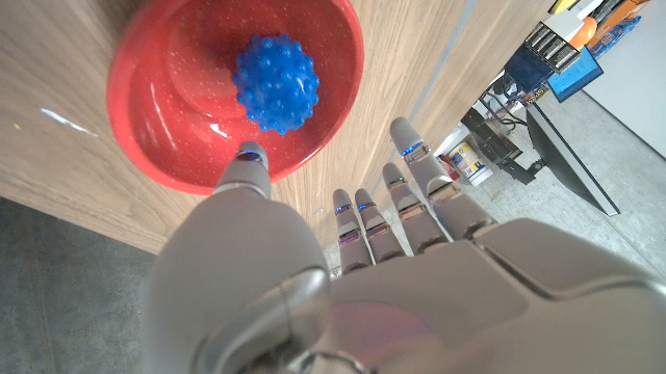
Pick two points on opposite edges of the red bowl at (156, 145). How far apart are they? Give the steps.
Actual size ≈ 15.6 cm
Edge pixels: (108, 97), (355, 97)
Size in pixels = 355 - 108 = 247 px
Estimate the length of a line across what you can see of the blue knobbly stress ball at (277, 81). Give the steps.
Actual size ≈ 5.0 cm
Edge pixels: (247, 112), (305, 54)
Size in pixels = √((305 - 247)² + (112 - 54)²) = 82 px
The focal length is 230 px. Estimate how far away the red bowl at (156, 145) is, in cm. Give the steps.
Depth = focal length × actual size / size in pixels = 230 × 15.6 / 247 = 14.5 cm
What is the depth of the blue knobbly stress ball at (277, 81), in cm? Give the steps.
Depth = focal length × actual size / size in pixels = 230 × 5.0 / 82 = 14.0 cm
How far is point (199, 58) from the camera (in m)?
0.156
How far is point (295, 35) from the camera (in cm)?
17.6
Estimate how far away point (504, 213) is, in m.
1.201
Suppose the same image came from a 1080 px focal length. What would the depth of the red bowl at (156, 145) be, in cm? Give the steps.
Depth = focal length × actual size / size in pixels = 1080 × 15.6 / 247 = 68.2 cm
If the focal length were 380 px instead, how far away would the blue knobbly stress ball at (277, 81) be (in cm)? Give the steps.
Depth = focal length × actual size / size in pixels = 380 × 5.0 / 82 = 23.2 cm
